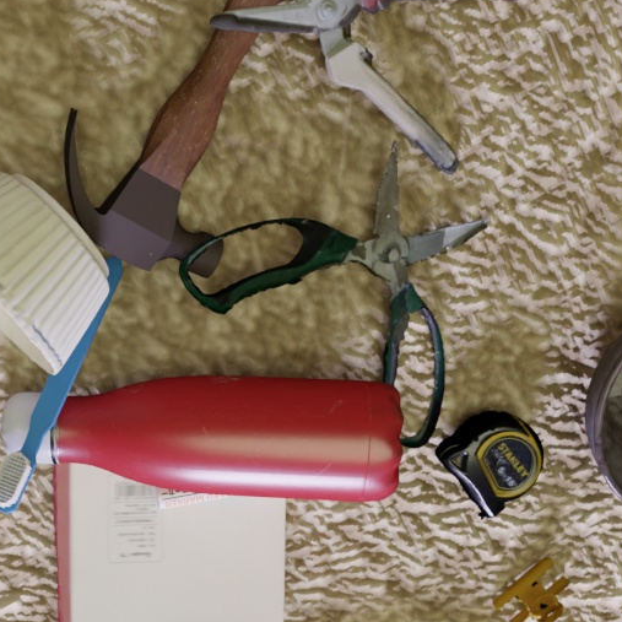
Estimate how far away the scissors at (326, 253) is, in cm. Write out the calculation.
Edges: (181, 260), (432, 435)
Physical size parallel to the image plane ≈ 18.9 cm
Size in pixels = √((432 - 181)² + (435 - 260)²) = 306 px
Focal length ≈ 1130 px
Depth = focal length × physical size / size in pixels = 1130 × 18.9 / 306 = 69.8 cm
